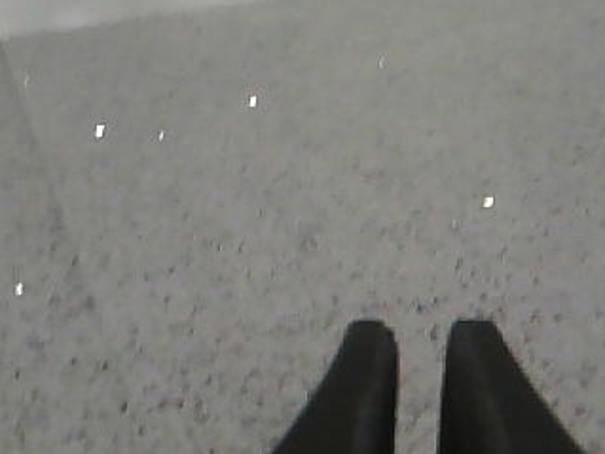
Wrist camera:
<question>Quick one: point <36, 31> or point <160, 335>, which is farther out from the camera?</question>
<answer>Point <36, 31>.</answer>
<question>Compute the norm of the vector from point <36, 31> to point <177, 327>.</question>
<answer>39.6 cm.</answer>
<question>Taking 61 cm as the threshold, is point <205, 291> beyond it from the camera? (Y/N)</question>
<answer>N.</answer>
<question>Which one is deeper in the image, point <44, 33> or point <177, 327>?</question>
<answer>Point <44, 33>.</answer>
<question>Estimate depth: point <524, 247>.</question>
<answer>31.0 cm.</answer>
<question>Depth of point <547, 308> from the viewer?</question>
<answer>27.9 cm.</answer>
<question>what's the real distance point <160, 335> to point <524, 247></question>
<answer>12.1 cm.</answer>
